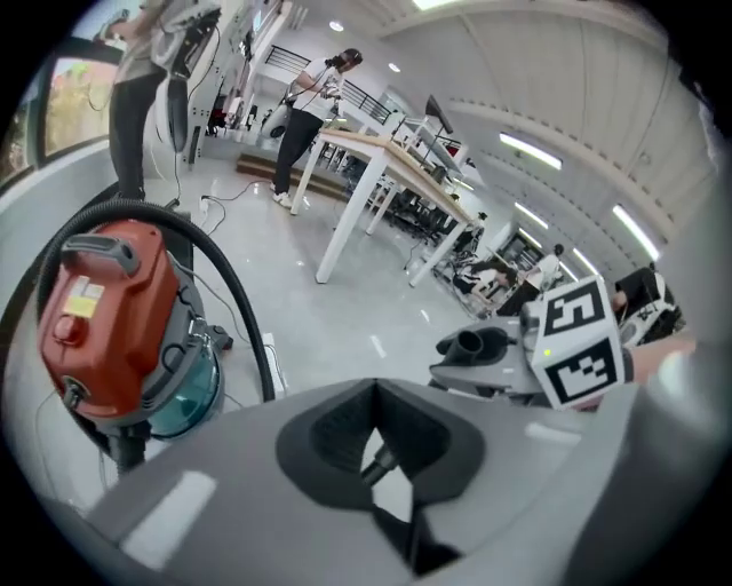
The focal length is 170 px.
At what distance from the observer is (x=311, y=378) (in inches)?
21.97

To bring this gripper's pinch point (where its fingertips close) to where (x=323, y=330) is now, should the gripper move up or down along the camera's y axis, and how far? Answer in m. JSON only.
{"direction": "down", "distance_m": 0.107}

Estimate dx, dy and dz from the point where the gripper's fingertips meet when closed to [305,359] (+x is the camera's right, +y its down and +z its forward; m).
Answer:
(-0.246, 0.194, 0.487)

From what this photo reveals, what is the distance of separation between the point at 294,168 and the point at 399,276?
2.15m

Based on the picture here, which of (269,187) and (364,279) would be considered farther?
(269,187)

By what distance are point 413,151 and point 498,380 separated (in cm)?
365.5

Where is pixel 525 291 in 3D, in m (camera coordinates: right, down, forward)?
(2.420, -0.036, 2.154)

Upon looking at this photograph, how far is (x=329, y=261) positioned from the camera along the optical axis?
847 mm

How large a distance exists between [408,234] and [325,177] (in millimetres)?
1800

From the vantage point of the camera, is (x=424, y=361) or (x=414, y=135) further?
(x=414, y=135)

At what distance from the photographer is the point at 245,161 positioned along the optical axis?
1.60 m

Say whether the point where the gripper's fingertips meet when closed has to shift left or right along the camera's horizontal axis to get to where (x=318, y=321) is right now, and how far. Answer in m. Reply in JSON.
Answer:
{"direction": "left", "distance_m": 0.240}

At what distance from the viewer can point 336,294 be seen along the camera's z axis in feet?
3.10

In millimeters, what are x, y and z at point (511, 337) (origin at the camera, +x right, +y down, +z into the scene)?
(154, 47, 153)

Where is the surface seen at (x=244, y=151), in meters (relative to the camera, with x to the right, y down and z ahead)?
(-1.693, -1.913, 1.615)

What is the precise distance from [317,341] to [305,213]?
1350 millimetres

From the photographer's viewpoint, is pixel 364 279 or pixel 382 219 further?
pixel 382 219

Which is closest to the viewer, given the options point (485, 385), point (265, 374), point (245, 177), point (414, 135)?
point (485, 385)

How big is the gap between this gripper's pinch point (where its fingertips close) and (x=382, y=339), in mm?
791

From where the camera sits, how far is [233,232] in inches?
33.20

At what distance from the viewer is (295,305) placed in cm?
74.8

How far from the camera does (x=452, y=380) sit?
164mm

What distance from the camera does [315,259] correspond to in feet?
3.53

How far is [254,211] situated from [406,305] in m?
1.37

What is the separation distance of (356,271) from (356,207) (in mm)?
572

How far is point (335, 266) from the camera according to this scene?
114.1cm

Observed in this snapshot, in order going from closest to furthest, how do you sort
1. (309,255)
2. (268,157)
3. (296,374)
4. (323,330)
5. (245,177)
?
1. (296,374)
2. (323,330)
3. (309,255)
4. (245,177)
5. (268,157)
